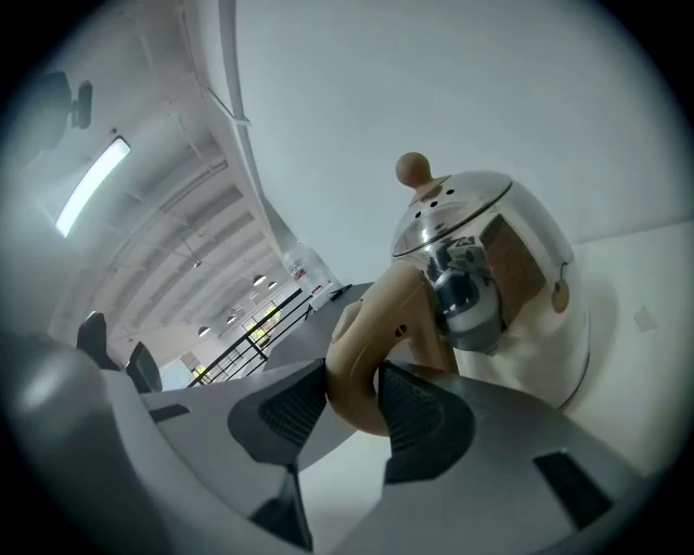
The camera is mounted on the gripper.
<question>At what distance from the camera does the handle at pixel <374, 326> appear in centimetres? No need to be exact.</question>
<answer>10 cm</answer>
<question>Taking depth into account, what's the distance between the handle at pixel <374, 326> and the spot at <375, 140> in centimetres? No need to be exact.</question>
<answer>43 cm</answer>
<question>Tell me the distance from the viewpoint to the spot at <341, 183>. Use centimetres. No need to be exact.</question>
<answer>54 cm</answer>
